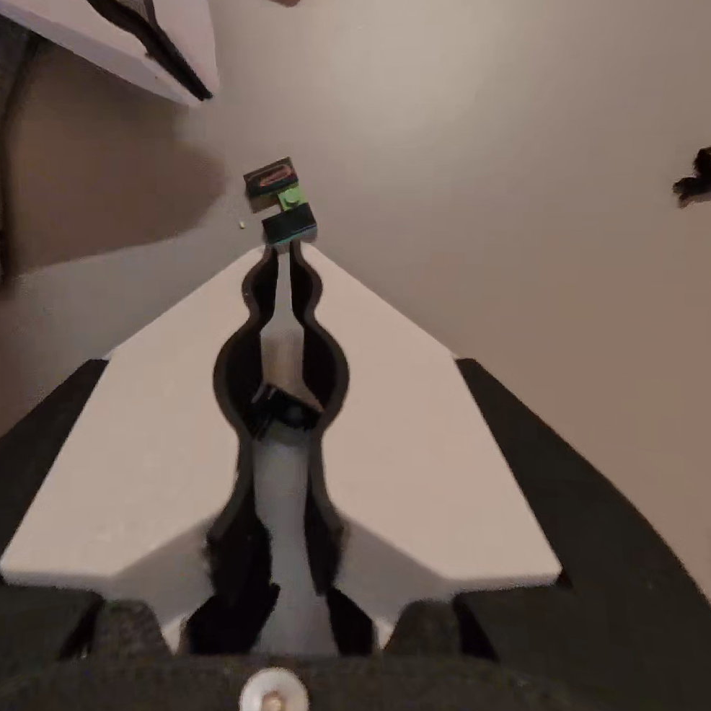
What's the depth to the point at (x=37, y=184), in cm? approximately 18.2 cm
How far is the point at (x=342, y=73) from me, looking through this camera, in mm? approximately 185 mm
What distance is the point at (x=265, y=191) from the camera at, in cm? approximately 17.8 cm
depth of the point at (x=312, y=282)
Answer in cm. approximately 11.6 cm
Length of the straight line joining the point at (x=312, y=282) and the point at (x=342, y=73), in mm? approximately 104 mm
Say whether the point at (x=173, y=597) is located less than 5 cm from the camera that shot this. no
